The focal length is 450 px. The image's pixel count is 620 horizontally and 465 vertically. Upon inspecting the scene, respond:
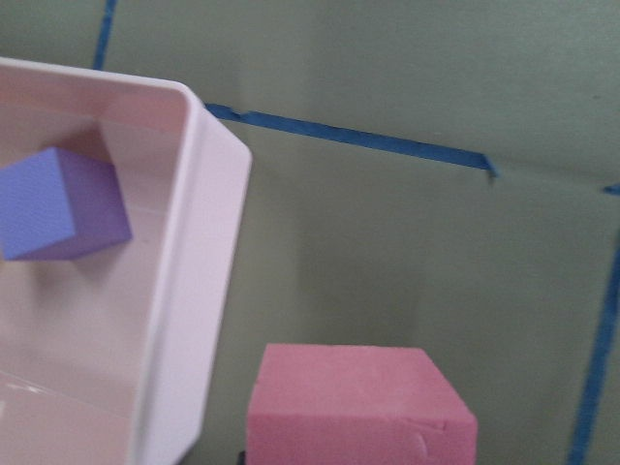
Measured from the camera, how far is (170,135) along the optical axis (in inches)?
13.54

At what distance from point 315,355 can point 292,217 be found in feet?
0.62

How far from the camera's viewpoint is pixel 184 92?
0.22 meters

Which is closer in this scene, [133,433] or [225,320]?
[133,433]

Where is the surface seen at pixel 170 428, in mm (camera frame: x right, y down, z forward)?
(-87, 122, 275)

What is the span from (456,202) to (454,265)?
41mm

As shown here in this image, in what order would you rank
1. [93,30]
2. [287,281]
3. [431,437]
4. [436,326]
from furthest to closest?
1. [93,30]
2. [287,281]
3. [436,326]
4. [431,437]

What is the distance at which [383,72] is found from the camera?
0.31 metres

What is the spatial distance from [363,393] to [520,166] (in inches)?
8.84

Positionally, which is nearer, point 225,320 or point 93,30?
point 225,320

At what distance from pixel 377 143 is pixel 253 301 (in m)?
0.14

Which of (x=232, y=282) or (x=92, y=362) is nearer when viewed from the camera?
(x=232, y=282)

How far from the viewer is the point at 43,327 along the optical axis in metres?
0.37

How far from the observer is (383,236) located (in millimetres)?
306

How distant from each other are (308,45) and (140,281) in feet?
0.71

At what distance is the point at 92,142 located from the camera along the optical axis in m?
0.36

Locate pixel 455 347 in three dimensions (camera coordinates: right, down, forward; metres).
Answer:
(0.094, 0.076, 0.292)

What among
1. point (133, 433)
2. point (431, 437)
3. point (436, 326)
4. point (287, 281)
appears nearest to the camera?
point (431, 437)

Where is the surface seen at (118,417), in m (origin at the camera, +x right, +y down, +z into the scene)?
(-0.149, 0.144, 0.347)

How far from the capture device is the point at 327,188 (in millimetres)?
316

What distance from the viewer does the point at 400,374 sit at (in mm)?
127

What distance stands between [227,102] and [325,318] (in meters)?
0.17

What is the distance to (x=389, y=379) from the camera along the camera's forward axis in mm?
123
